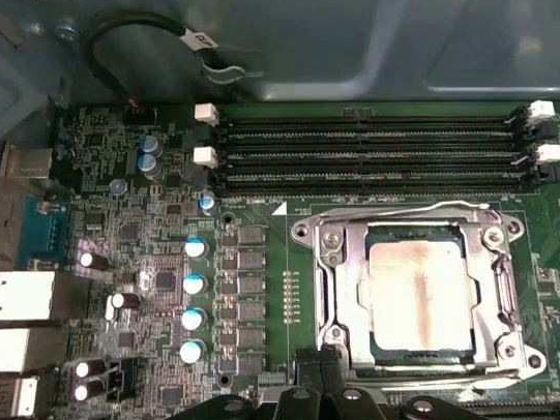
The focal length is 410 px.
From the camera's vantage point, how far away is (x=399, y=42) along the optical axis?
156mm

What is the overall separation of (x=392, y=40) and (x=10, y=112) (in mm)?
137

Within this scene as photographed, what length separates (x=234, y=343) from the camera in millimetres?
167

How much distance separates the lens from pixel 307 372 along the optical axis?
0.446 ft

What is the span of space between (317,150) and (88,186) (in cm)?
10.4

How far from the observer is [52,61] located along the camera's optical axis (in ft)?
0.476

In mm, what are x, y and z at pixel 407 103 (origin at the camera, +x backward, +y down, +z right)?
(-193, -50, 61)

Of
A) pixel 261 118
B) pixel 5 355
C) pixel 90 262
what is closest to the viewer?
pixel 5 355

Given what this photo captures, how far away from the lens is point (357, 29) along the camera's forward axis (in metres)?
0.151

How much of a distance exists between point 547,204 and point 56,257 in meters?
0.217

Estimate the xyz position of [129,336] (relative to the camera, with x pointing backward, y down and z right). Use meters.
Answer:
(-0.169, 0.052, -0.061)

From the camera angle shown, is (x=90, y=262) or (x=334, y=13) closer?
(x=334, y=13)

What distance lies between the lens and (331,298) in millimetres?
167

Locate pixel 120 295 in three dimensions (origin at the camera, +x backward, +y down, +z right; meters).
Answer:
(-0.163, 0.033, -0.062)

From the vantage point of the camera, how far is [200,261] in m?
0.177

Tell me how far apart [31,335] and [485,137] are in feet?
0.661

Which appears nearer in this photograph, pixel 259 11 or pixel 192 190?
pixel 259 11

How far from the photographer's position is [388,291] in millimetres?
165

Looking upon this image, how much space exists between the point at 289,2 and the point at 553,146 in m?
0.124

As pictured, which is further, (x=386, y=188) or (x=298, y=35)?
(x=386, y=188)

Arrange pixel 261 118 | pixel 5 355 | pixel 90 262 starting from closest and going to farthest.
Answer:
pixel 5 355
pixel 90 262
pixel 261 118

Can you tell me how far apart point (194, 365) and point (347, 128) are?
121mm

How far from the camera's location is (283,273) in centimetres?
17.5
